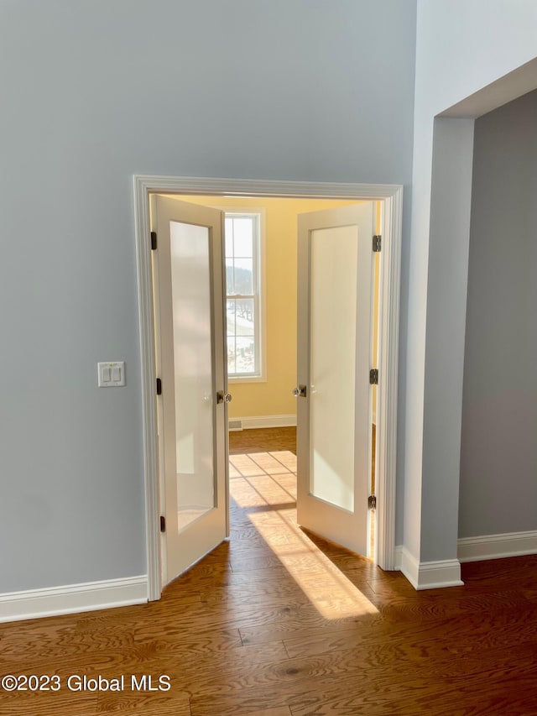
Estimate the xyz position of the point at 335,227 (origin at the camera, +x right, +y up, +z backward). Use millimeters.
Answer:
(403, 787, -3217)

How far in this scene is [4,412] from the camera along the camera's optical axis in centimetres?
255

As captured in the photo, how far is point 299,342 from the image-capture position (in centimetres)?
354

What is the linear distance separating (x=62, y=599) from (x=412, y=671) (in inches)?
67.9

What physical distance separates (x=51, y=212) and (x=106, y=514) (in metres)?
1.52

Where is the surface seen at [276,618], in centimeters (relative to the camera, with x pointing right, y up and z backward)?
(4, -131, -268)

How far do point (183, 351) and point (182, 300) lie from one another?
28 cm

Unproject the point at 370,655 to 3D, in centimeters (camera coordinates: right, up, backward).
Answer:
(46, -134, -240)

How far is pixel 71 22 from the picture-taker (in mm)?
2412

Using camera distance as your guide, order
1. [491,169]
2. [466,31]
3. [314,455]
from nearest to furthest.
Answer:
1. [466,31]
2. [491,169]
3. [314,455]

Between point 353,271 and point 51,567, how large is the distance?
2.28 metres

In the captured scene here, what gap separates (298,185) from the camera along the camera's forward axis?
108 inches

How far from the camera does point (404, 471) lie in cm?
306

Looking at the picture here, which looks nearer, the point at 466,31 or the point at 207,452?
the point at 466,31

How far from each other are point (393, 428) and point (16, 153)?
236 centimetres

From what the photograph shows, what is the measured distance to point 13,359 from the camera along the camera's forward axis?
2529 mm

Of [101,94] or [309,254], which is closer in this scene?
[101,94]

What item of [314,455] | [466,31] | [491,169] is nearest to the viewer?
[466,31]

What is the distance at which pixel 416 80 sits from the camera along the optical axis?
2807 millimetres

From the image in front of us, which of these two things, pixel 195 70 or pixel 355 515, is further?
pixel 355 515

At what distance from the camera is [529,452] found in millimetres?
3221

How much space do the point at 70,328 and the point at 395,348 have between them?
1.71 metres

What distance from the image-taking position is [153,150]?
2572 millimetres
